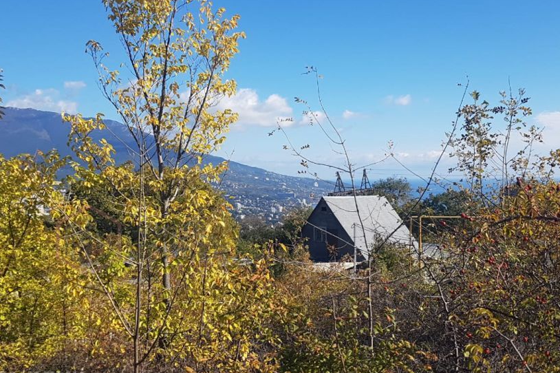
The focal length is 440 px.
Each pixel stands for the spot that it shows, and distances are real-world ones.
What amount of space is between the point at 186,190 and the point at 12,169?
245cm

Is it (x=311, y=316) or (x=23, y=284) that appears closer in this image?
(x=23, y=284)

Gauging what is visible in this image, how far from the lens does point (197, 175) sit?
710cm

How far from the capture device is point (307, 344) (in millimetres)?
4638

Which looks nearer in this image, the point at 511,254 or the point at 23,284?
the point at 511,254

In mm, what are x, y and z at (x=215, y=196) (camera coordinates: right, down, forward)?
(-844, 134, 5824)

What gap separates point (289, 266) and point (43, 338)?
330 inches

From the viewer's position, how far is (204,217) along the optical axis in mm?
5098

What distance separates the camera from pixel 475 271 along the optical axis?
565 cm

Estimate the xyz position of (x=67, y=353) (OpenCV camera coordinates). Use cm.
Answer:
(-373, 294, 784)

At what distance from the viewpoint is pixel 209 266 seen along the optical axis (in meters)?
4.64

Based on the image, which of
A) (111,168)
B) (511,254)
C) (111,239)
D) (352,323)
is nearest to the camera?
(511,254)

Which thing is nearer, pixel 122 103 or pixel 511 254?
pixel 511 254

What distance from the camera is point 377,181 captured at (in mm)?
42435

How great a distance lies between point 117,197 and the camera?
557 centimetres

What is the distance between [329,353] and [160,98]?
15.2ft

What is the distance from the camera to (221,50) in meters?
7.25

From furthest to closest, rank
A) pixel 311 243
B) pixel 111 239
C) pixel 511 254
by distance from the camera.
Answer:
pixel 311 243, pixel 111 239, pixel 511 254

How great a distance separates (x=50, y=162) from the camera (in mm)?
6384

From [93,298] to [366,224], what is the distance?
48.7 ft

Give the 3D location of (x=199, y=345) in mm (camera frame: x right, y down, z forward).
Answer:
(-868, 1730, 4783)

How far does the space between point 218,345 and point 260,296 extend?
3.49 feet

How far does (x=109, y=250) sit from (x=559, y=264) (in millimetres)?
5140
